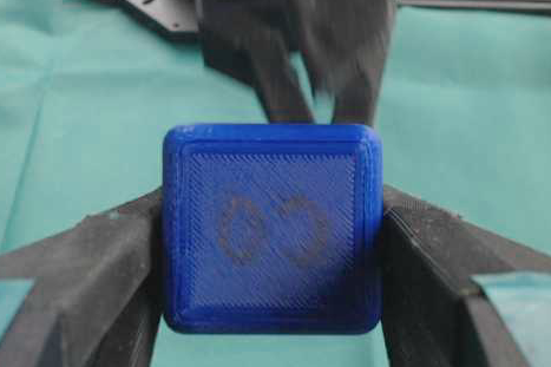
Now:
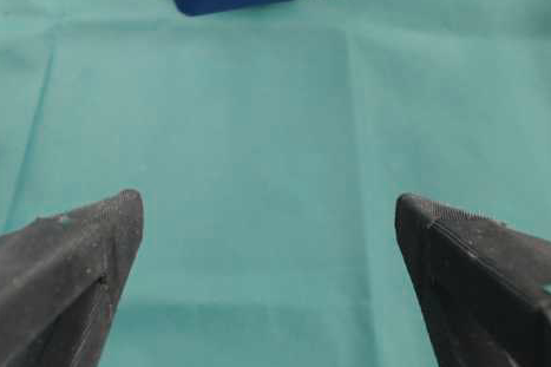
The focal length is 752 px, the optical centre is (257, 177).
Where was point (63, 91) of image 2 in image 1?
[50, 149]
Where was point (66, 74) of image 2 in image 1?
[54, 131]
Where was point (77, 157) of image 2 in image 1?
[64, 222]
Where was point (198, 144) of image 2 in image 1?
hidden
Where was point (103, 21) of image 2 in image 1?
[93, 73]
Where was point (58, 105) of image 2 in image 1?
[45, 165]
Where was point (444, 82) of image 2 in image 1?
[449, 138]
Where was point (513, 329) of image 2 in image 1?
on the gripper
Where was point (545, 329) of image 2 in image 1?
on the gripper
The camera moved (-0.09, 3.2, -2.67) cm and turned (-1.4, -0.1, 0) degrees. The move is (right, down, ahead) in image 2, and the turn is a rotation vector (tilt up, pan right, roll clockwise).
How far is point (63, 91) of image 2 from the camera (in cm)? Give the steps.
Same point in image 1: (50, 149)
Lens distortion: small
Corrected for the turn = (50, 149) rotated by (1.4, 0.1, 0) degrees = (51, 131)
Disparity in y = 131 - 91 = 40 px
Pixels from centre = 131 - 177 = -46 px
Depth = (focal length * move down - pixels from centre * move ahead) / disparity = (752 * 3.2 - (-46) * (-2.67)) / 40 = (2406.4 - 122.82) / 40 = 2283.58 / 40 = 57.1 cm
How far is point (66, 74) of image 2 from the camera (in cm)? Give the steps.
Same point in image 1: (54, 131)
Lens distortion: small
Corrected for the turn = (54, 131) rotated by (1.4, 0.1, 0) degrees = (55, 113)
Disparity in y = 113 - 74 = 39 px
Pixels from centre = 113 - 177 = -64 px
Depth = (focal length * move down - pixels from centre * move ahead) / disparity = (752 * 3.2 - (-64) * (-2.67)) / 39 = (2406.4 - 170.88) / 39 = 2235.52 / 39 = 57.3 cm
